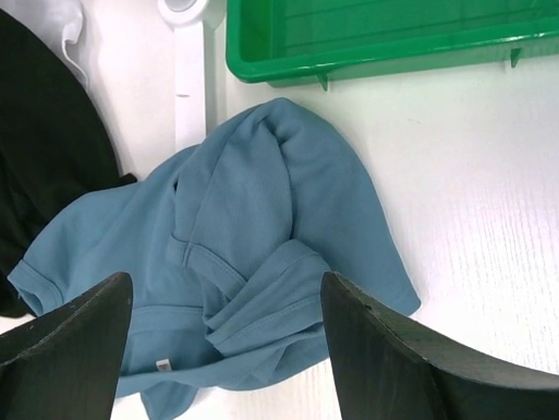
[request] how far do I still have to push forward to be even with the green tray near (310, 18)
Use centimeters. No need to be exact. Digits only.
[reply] 27
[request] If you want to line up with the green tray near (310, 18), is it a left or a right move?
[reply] right
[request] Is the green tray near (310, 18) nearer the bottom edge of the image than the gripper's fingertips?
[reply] no
